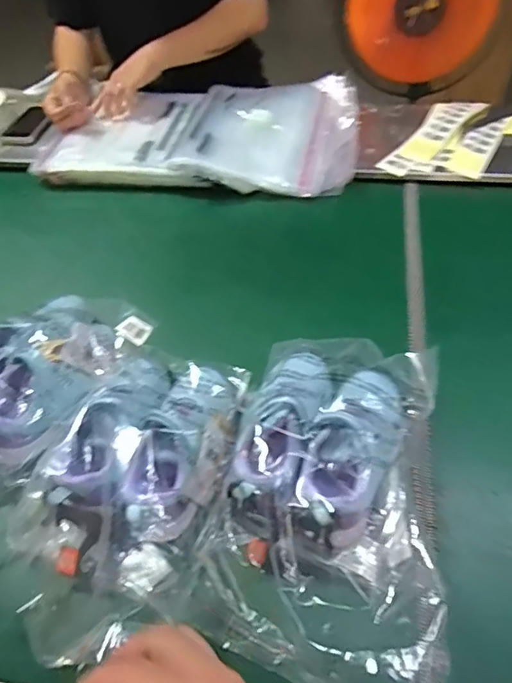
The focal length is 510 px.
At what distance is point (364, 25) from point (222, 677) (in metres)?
1.09

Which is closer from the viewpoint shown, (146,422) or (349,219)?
(146,422)

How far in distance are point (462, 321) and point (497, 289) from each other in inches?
2.90

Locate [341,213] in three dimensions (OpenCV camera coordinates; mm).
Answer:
(136, -204, 818)

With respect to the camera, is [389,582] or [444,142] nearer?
[389,582]

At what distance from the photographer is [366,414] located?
50.0 centimetres

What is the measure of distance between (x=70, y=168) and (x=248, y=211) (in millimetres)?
329

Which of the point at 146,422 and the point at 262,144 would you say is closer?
the point at 146,422

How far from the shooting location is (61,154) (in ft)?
2.98

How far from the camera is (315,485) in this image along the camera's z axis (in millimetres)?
489

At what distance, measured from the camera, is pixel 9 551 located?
510 millimetres

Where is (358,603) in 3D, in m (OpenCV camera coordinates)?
(0.080, 0.204, 0.401)

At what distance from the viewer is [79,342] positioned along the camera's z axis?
1.898 ft

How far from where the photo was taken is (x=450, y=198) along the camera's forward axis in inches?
32.06

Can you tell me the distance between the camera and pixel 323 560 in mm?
430

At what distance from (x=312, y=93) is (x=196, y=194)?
294 millimetres

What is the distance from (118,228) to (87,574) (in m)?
0.58

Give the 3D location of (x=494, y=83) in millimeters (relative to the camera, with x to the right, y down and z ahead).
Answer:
(965, -1043, 2076)

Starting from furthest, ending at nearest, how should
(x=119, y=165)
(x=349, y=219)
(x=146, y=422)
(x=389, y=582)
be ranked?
(x=119, y=165), (x=349, y=219), (x=146, y=422), (x=389, y=582)

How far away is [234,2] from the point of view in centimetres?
96.2

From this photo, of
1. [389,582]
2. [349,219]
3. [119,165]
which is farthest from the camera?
[119,165]

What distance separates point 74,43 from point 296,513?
1046mm

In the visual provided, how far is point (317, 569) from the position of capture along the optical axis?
424 mm
